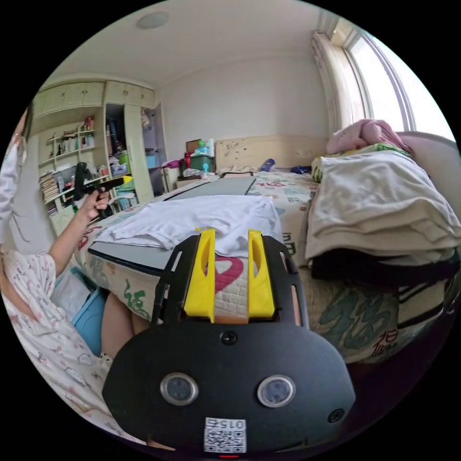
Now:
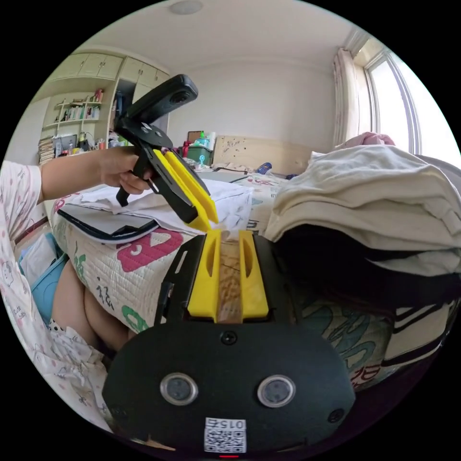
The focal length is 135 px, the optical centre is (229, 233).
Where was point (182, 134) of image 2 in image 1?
[181, 146]
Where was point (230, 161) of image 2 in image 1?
[233, 164]
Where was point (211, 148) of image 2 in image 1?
[212, 154]
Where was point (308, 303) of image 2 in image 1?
[340, 291]
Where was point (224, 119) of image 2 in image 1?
[218, 124]
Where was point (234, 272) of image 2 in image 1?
hidden
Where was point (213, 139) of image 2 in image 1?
[212, 145]
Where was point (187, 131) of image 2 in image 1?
[184, 142]
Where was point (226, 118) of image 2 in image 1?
[220, 122]
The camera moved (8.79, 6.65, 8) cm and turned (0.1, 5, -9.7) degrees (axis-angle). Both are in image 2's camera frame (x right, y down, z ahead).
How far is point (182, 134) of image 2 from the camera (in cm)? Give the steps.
Same point in image 1: (181, 146)
Lens distortion: too large to triangulate
Estimated depth ≈ 293.3 cm
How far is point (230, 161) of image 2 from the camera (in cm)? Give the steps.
Same point in image 1: (233, 164)
Lens distortion: too large to triangulate
Estimated depth ≈ 289.6 cm
